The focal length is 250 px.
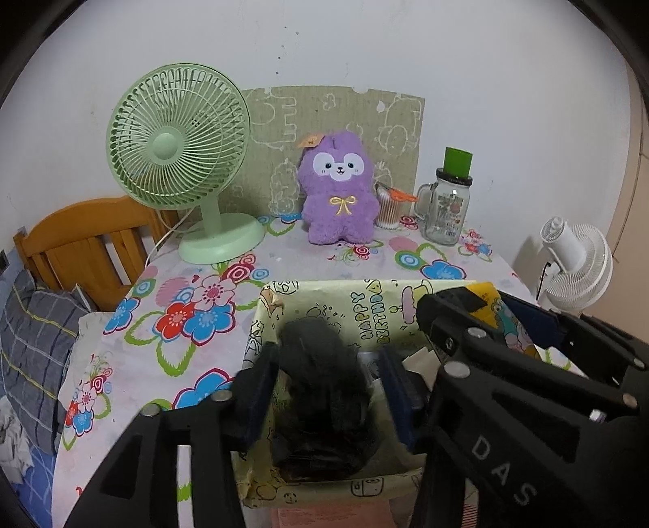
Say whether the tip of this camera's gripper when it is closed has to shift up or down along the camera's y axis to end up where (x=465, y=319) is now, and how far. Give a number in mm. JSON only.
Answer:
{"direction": "up", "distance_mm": 21}

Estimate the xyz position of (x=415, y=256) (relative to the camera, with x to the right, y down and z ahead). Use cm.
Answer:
(15.2, -4.7, 41.2)

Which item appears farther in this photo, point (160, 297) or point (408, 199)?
point (408, 199)

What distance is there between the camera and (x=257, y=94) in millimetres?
370

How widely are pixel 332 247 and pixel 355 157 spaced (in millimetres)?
172

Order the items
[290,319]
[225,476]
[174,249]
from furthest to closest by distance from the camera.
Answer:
[174,249], [290,319], [225,476]

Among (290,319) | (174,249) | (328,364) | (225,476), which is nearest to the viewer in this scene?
(225,476)

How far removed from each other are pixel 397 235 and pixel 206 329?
376mm

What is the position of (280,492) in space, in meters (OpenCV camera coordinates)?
(-0.021, 0.093, 0.081)

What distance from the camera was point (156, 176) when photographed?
0.25m

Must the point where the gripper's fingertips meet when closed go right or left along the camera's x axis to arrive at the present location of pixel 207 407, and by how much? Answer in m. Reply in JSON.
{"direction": "left", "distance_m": 0.035}

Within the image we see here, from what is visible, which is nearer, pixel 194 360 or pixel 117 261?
pixel 194 360

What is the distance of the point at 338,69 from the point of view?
0.35 metres

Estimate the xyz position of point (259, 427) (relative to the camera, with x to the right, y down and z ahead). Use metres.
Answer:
(-0.021, 0.045, 0.067)

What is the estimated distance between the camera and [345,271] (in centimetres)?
37.7

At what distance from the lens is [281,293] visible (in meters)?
0.20

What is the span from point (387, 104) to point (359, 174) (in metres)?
0.18

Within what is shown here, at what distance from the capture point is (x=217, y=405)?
6.3 cm

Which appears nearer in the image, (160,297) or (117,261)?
(160,297)

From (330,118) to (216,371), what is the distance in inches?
18.62

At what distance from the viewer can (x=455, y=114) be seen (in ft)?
1.32

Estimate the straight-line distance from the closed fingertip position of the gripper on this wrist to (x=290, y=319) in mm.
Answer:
86

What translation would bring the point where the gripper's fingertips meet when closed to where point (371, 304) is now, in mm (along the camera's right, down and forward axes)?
(37, -18, 75)

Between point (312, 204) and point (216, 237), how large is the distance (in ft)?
0.59

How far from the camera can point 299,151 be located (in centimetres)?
45.7

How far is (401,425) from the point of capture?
0.214 feet

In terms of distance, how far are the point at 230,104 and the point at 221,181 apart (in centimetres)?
11.3
